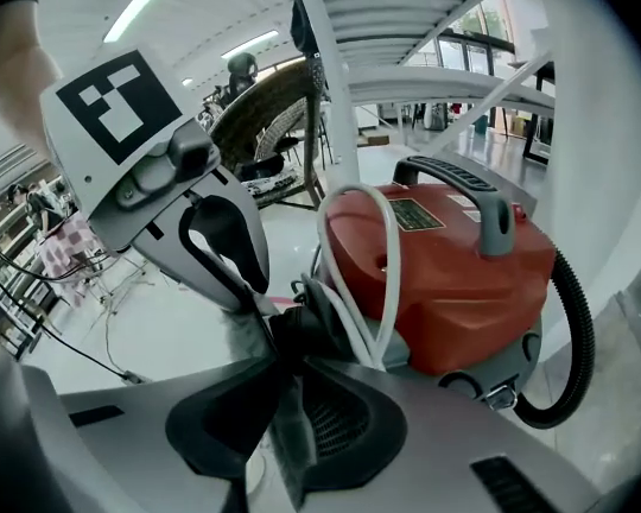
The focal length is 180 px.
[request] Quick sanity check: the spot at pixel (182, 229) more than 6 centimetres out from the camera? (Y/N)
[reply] Y
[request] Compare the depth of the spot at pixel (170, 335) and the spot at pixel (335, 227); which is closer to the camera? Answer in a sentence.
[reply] It's the spot at pixel (335, 227).
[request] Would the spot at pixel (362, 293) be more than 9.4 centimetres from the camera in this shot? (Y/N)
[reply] Y
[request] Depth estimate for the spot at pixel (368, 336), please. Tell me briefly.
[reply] Around 10.6 centimetres.
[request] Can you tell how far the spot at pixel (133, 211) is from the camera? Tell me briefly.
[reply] Close to 7.6 centimetres.
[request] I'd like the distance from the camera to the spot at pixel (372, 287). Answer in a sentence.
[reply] It's about 11.0 centimetres away.
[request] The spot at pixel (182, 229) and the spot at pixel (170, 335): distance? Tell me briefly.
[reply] Roughly 80.7 centimetres in a straight line.
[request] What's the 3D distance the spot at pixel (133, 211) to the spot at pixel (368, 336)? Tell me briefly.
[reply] Straight line: 16.8 centimetres.
